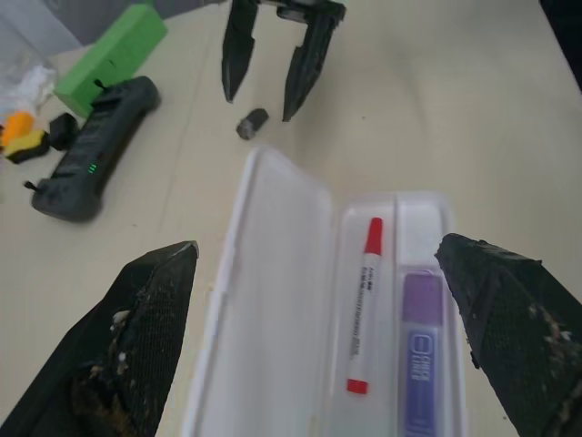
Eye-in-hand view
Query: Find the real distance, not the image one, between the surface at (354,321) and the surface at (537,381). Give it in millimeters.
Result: 205
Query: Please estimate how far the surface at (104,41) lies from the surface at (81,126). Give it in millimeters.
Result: 146
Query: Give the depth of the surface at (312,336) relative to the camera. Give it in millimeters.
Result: 266
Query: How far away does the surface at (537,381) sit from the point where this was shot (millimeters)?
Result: 64
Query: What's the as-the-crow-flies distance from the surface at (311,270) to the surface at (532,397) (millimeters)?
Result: 222
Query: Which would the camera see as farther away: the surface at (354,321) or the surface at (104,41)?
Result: surface at (104,41)
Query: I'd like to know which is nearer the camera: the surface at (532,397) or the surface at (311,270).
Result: surface at (532,397)
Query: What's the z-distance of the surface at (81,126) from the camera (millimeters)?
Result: 597
